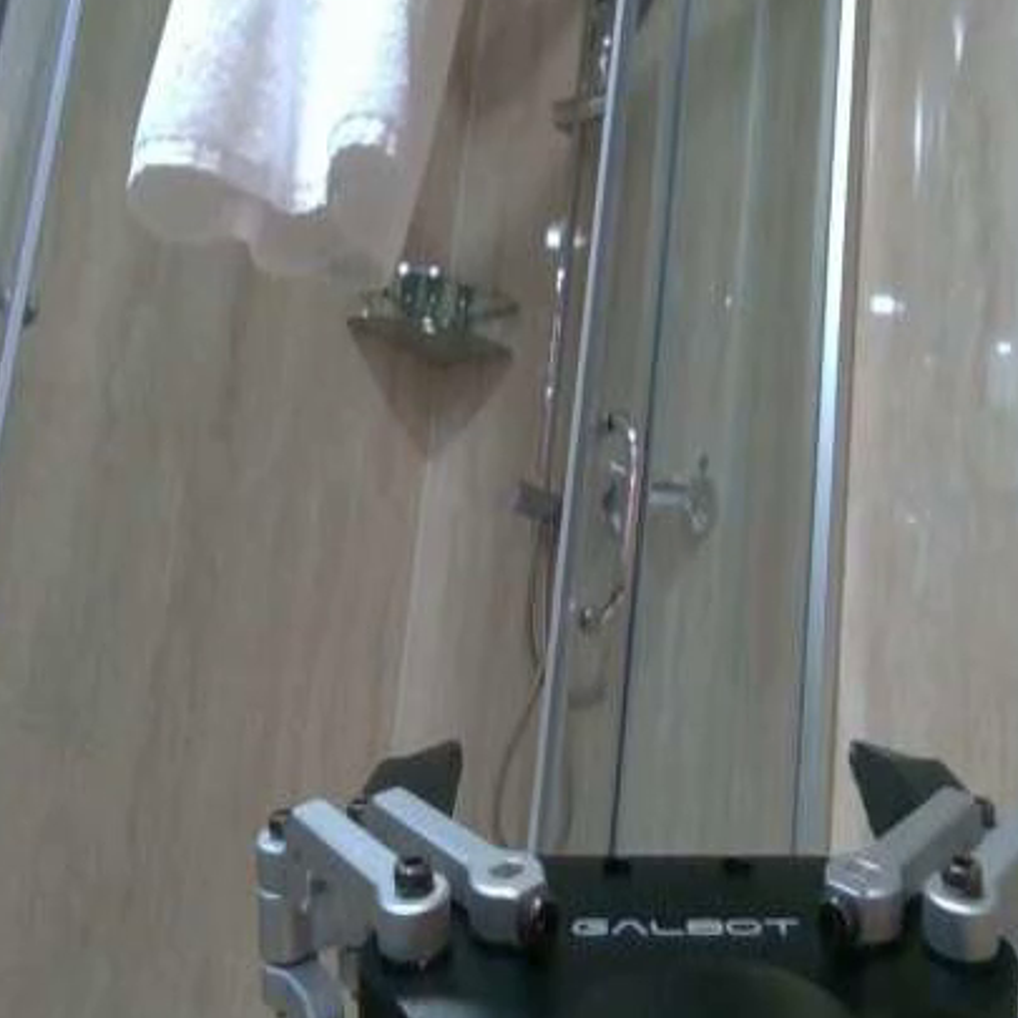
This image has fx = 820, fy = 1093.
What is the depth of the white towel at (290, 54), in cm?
53.0
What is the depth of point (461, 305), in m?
1.516
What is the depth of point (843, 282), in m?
1.030
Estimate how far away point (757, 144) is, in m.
1.222
